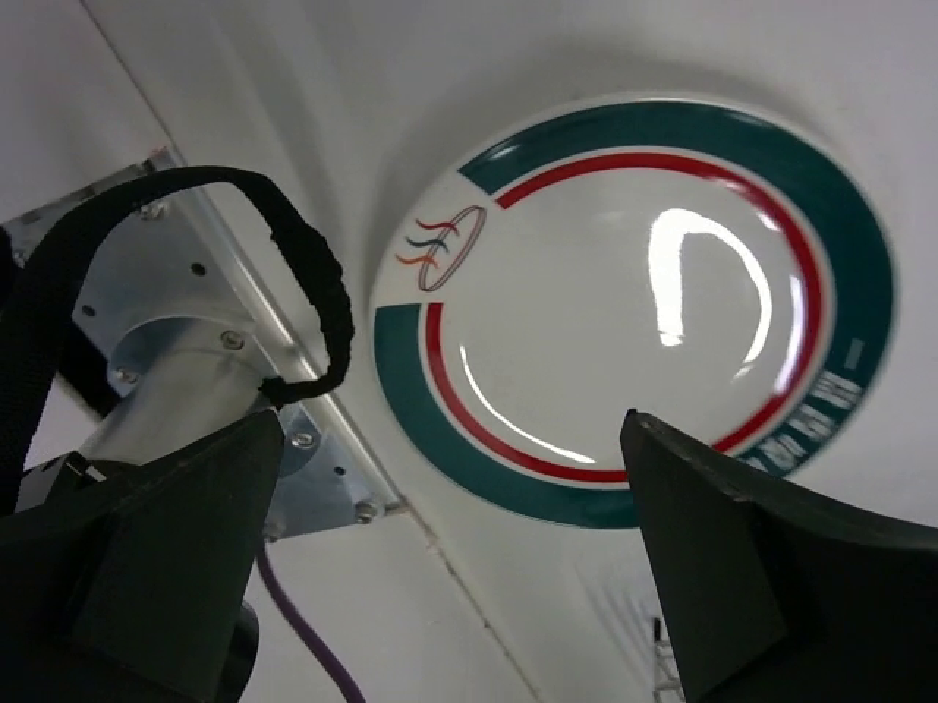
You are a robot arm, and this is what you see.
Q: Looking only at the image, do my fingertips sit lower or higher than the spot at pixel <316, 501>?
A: Higher
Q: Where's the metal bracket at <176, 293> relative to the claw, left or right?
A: Left
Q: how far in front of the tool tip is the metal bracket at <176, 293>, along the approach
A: About 8.2 centimetres
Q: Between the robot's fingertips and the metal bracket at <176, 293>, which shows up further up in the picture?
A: The metal bracket at <176, 293>
